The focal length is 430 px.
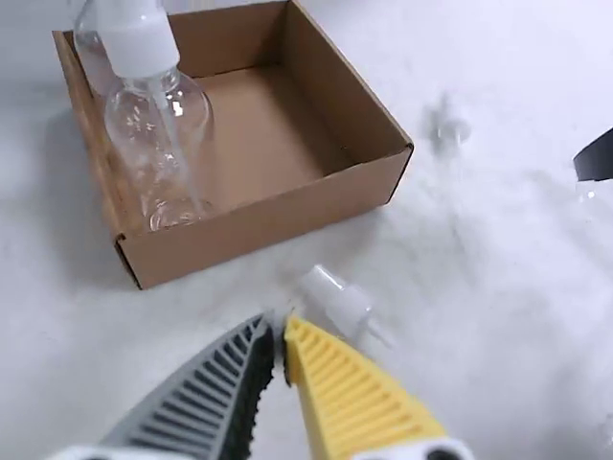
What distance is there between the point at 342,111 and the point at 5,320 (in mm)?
230

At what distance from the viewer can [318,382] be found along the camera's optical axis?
0.332ft

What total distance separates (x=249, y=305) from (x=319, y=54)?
0.593ft

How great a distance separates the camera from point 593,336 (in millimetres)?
235

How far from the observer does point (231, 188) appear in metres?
0.272

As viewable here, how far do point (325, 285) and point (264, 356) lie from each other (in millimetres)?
125

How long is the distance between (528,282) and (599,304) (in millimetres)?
41

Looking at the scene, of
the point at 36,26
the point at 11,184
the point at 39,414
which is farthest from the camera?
the point at 36,26

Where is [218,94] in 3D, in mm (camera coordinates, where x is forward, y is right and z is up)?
(318, -65, 101)

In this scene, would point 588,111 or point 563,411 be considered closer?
point 563,411

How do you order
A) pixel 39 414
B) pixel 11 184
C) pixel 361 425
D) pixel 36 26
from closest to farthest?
pixel 361 425, pixel 39 414, pixel 11 184, pixel 36 26

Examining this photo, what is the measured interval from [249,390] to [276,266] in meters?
0.145

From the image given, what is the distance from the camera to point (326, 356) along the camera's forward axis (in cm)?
11.0

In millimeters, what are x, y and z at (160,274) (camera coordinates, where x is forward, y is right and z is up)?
(223, -76, -22)

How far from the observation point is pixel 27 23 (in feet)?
1.159

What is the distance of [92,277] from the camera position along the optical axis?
23.0 cm

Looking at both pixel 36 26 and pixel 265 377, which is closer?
pixel 265 377

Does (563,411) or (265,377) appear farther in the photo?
(563,411)

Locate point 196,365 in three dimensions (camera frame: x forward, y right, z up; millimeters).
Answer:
(99, -25, -31)

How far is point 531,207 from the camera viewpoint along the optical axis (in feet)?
0.917

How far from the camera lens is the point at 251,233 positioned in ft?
0.758

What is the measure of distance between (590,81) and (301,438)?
0.359 metres

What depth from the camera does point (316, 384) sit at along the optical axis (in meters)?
0.101
